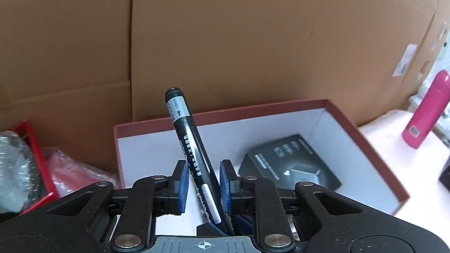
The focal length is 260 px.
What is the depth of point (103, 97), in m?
0.235
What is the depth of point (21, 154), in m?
0.159
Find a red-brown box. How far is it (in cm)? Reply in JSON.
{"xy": [357, 153], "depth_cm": 27.8}
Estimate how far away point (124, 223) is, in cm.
6.8
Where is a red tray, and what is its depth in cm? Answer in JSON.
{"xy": [35, 154], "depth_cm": 17.9}
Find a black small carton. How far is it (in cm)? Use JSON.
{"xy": [291, 168], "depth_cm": 29.4}
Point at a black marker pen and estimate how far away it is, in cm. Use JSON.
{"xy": [190, 147], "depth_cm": 14.3}
